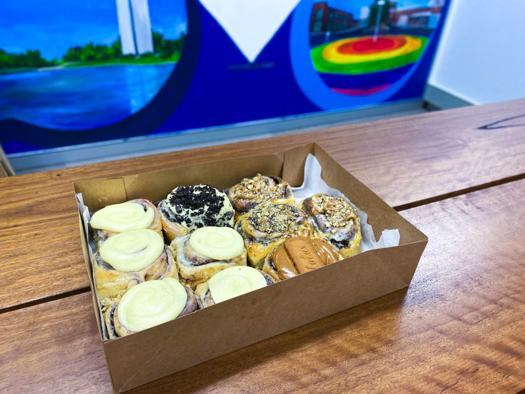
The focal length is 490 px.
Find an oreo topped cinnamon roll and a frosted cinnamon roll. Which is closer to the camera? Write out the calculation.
Oreo topped cinnamon roll: at (194, 210), depth ≈ 63.3 cm
Frosted cinnamon roll: at (150, 306), depth ≈ 48.1 cm
Depths: 48.1 < 63.3
Closer: frosted cinnamon roll
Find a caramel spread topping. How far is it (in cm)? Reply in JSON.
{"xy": [289, 260], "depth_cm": 56.1}
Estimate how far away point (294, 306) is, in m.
0.501
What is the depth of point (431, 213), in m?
0.706
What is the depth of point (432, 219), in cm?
69.3
